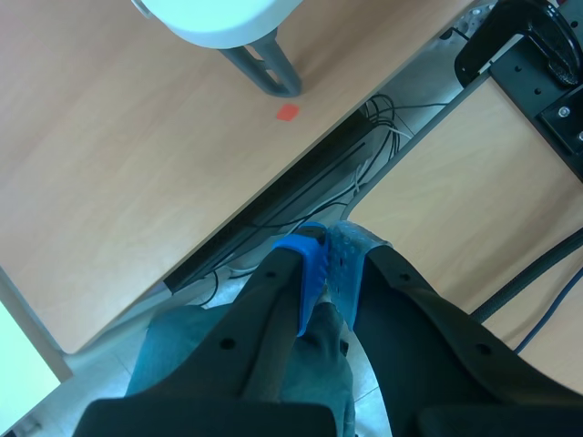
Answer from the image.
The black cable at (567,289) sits 367 mm from the camera.
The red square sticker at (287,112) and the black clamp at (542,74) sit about 267 mm from each other.
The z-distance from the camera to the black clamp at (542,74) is 351 mm.
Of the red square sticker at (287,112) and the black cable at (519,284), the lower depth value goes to the black cable.
